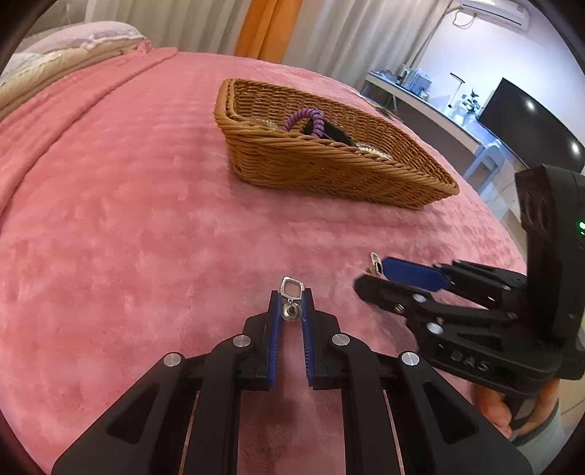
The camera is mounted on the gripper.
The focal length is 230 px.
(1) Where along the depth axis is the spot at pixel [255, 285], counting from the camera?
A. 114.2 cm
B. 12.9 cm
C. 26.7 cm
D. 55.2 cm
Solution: B.
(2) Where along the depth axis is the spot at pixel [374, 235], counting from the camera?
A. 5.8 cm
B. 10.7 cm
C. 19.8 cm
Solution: C.
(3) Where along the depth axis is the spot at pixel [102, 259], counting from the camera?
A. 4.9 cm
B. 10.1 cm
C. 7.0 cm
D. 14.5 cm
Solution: B.
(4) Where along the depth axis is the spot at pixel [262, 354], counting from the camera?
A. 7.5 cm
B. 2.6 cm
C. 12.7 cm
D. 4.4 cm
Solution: A.
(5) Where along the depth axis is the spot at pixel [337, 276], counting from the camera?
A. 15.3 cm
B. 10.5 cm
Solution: A.
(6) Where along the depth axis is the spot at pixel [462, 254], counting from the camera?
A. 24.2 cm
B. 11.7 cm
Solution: A.
